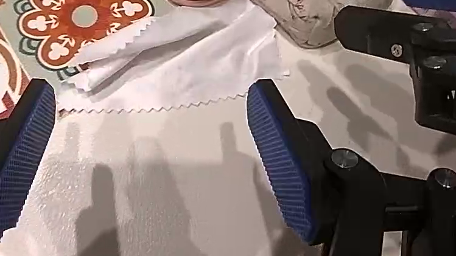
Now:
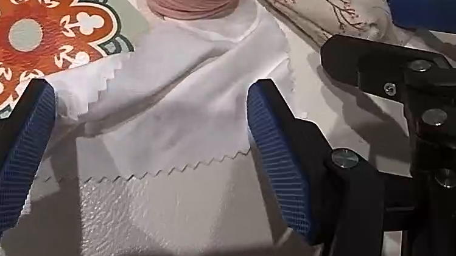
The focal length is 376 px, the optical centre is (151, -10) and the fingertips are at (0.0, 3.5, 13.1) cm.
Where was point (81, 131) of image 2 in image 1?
[121, 75]
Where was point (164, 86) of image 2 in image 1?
[181, 42]
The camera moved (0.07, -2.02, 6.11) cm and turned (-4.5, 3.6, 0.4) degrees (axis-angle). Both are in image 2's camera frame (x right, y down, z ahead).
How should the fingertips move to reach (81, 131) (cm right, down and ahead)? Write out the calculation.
Same point in image 1: (121, 75)
Lens distortion: too large to triangulate
Depth ≈ 12.4 cm
Right of the camera ≈ -2.4 cm
Down from the camera ≈ 5.0 cm
Offset = (right, down, depth) − fingertips = (-2.4, 5.0, 12.4) − (0.0, 3.5, 13.1) = (-2.4, 1.5, -0.7) cm
Is that point where the fingertips would close? maybe
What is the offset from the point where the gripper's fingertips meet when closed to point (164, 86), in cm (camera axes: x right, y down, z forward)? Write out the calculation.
Same point in image 1: (181, 42)
Lens distortion: small
With the camera's turn undone = (181, 42) rotated by (4.5, -3.6, -0.4) degrees = (157, 12)
Shift in y = 12 − 86 = -74 px
Pixels from centre = 12 − (-10) = 22 px
Depth = (focal length × move down − pixels from centre × move ahead) / shift = (376 × (-2.02) − 22 × 6.11) / (-74) = (-759.52 − 134.42) / (-74) = -893.94 / (-74) = 12.1 cm
Right of the camera = (x − centre x) × depth / focal length = (164 − 151) × 12.1 / 376 = 0.4 cm
Down from the camera = (y − centre y) × depth / focal length = (86 − (-10)) × 12.1 / 376 = 3.1 cm
Offset = (right, down, depth) − fingertips = (0.4, 3.1, 12.1) − (0.0, 3.5, 13.1) = (0.4, -0.4, -1.0) cm
Is that point where the fingertips would close? yes
